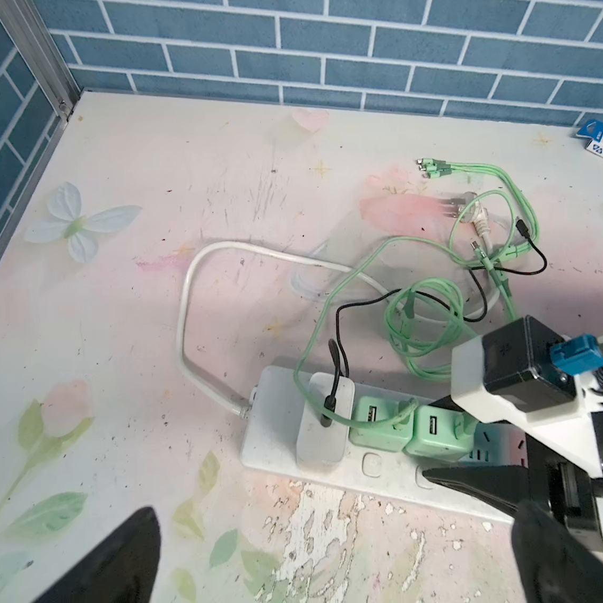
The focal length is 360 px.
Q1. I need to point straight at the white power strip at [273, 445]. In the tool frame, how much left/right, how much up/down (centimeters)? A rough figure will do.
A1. The in-plane displacement from the gripper axis to the white power strip at [273, 445] amounts to 5 centimeters left and 13 centimeters down.

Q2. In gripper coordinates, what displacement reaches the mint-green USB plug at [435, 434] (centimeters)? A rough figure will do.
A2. In the gripper's own frame, the offset from the fingertips to the mint-green USB plug at [435, 434] is 7 centimeters right, 9 centimeters down and 12 centimeters forward.

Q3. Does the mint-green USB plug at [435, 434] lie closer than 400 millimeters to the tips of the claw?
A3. yes

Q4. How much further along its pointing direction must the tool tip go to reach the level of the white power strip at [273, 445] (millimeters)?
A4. 157 millimeters in the pointing direction.

